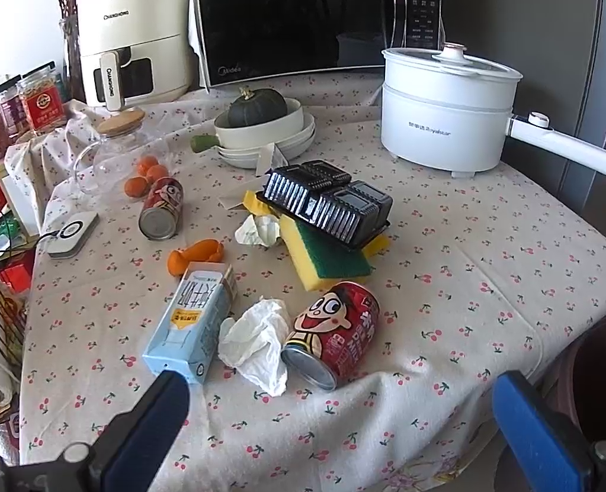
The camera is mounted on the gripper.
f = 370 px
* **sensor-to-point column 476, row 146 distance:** 50 centimetres
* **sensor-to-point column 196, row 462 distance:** 22 centimetres
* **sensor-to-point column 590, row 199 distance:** 52 centimetres
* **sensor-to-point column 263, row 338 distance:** 29 centimetres
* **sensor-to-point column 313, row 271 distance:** 31 centimetres
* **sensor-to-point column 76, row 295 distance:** 38 centimetres
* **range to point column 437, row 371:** 26 centimetres
